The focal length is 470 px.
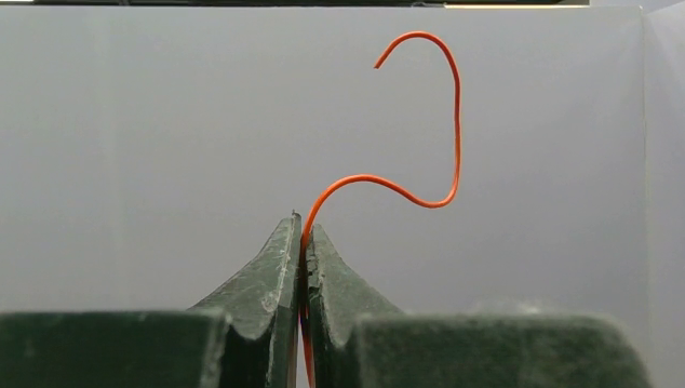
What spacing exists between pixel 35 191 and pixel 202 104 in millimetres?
235

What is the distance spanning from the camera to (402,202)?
2.231ft

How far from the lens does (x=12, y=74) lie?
544mm

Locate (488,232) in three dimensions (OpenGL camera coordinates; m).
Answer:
(0.218, -0.058, -0.720)

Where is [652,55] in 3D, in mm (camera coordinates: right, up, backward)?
(479, 215, -745)

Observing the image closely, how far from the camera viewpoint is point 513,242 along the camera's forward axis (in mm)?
732

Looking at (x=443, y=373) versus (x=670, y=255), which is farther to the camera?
(x=670, y=255)

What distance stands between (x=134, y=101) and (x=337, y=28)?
0.934 feet

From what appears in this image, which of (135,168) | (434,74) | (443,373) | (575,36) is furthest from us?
(575,36)

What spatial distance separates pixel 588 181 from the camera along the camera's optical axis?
2.476 feet

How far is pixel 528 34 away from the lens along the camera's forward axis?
2.309ft

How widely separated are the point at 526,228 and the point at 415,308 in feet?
0.697

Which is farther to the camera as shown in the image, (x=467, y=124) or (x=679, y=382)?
(x=679, y=382)

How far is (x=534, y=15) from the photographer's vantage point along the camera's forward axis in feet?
2.301

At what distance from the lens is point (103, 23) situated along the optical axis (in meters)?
0.559

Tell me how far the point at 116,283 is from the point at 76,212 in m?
0.104

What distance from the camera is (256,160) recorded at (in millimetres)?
621

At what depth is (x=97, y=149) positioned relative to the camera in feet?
1.874

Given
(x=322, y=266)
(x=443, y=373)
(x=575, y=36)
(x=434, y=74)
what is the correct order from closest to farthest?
(x=443, y=373) < (x=322, y=266) < (x=434, y=74) < (x=575, y=36)

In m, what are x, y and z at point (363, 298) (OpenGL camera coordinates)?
(0.004, -0.019, -0.087)

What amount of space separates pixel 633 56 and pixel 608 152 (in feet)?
0.508

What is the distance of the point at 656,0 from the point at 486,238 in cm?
87.5

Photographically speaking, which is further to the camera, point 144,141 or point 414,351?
point 144,141
